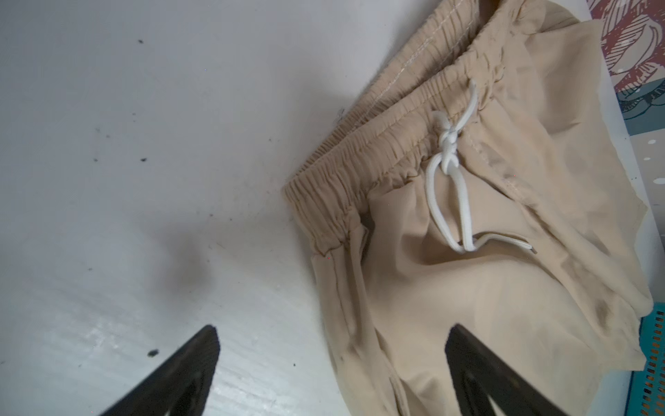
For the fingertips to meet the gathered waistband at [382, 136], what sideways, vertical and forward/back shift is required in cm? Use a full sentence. Expressed in the hand's own frame, the displacement to the gathered waistband at [382, 136] is 3.4 cm right, 5.7 cm up and 8.7 cm forward.
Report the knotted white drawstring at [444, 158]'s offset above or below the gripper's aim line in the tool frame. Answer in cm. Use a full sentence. The up/down offset of the knotted white drawstring at [444, 158] from the tool axis, in the gripper's frame, is 4.4 cm up.
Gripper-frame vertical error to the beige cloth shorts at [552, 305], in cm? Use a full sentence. The gripper's vertical error to the beige cloth shorts at [552, 305], expressed in its own frame, is 9.5 cm down.
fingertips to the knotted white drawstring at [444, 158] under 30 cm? yes
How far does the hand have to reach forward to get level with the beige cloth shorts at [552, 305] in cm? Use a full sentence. The forward distance from the fingertips along the gripper's axis to the beige cloth shorts at [552, 305] is 9.5 cm.
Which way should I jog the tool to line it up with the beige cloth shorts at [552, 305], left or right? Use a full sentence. To grasp the beige cloth shorts at [552, 305], the jaws have to slide right.
